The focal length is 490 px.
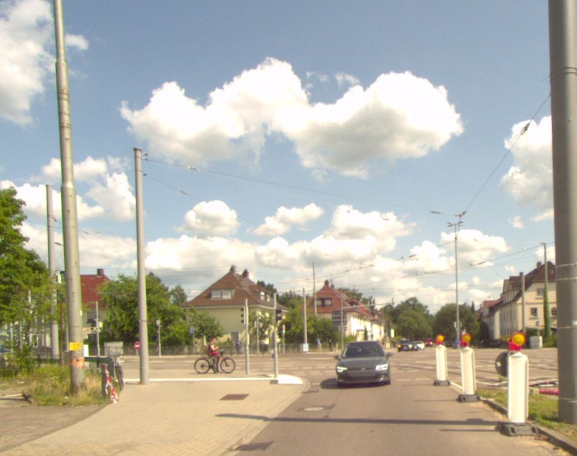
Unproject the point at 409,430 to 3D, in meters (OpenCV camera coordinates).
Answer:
(2.07, 3.43, 7.81)

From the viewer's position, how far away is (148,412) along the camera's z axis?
38.6 feet

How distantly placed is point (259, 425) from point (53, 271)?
53.5ft

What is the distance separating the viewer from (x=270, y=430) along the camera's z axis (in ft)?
30.1

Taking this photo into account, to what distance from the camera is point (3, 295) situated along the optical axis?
25263 millimetres

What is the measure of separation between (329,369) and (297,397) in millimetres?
10661

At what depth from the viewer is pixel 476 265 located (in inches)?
1046

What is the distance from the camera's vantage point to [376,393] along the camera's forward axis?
44.9 feet

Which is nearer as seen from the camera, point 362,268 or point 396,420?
point 396,420

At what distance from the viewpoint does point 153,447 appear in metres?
7.95

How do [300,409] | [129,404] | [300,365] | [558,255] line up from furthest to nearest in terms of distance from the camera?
[300,365]
[129,404]
[300,409]
[558,255]

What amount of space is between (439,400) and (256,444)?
5.55 m

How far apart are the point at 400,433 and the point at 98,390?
9278 mm

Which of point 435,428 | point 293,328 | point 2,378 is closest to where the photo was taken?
point 435,428

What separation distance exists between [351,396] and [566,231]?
8414 mm

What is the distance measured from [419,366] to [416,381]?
7626 millimetres

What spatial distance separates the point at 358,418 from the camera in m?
9.55

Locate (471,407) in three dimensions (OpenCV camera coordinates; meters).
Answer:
(3.94, 3.78, 9.71)

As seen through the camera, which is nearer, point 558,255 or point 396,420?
point 558,255

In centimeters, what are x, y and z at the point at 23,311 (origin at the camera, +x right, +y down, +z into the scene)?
(-1046, 353, 2161)

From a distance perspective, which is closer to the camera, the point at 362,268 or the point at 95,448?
the point at 95,448

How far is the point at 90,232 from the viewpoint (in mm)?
14832

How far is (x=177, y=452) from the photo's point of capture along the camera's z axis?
7.49 meters
